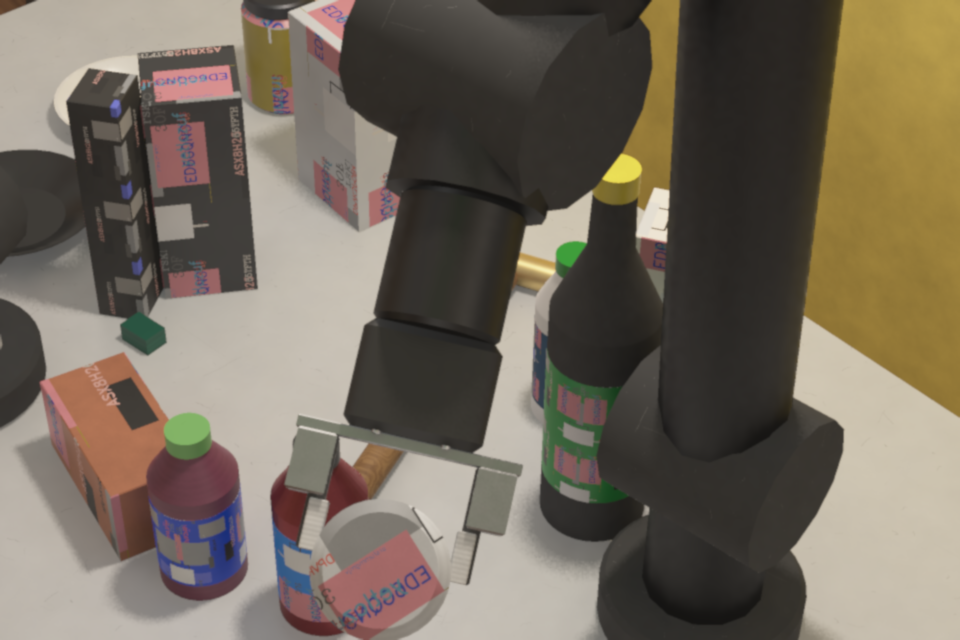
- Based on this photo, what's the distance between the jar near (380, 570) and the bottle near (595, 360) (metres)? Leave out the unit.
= 0.41
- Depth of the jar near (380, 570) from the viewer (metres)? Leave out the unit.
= 0.85
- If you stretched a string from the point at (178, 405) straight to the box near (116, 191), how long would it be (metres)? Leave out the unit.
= 0.17
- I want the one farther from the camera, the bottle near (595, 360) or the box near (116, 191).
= box
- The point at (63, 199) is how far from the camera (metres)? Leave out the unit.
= 1.62
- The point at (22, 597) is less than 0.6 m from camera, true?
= No.
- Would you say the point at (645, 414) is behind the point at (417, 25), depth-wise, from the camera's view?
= Yes.
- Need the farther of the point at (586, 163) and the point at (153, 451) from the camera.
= point at (153, 451)
